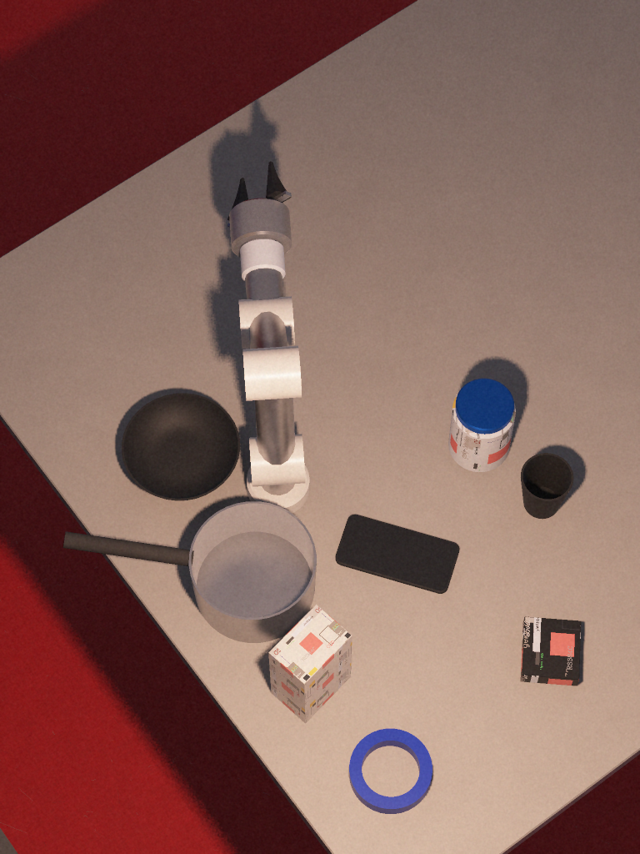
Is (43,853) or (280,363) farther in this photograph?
(43,853)

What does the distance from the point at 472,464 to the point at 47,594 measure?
1046 mm

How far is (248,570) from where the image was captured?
2.994 metres

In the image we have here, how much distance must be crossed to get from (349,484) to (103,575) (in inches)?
34.55

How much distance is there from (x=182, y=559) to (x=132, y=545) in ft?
0.222

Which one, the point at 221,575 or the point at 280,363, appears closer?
the point at 280,363

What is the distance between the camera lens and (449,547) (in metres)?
3.004

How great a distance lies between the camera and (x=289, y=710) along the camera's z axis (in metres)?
2.912

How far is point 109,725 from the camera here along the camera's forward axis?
3.688m

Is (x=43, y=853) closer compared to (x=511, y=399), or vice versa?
(x=511, y=399)

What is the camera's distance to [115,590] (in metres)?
3.794

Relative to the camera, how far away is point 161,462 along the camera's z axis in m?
3.066

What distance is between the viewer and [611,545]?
301.4 cm

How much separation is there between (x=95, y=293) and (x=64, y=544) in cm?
46.2

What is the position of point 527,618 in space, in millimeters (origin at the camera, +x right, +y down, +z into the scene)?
(280, 257, 2939)

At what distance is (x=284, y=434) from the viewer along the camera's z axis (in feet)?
9.480

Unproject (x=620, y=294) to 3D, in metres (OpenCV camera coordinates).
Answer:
(0.438, -0.192, 3.186)
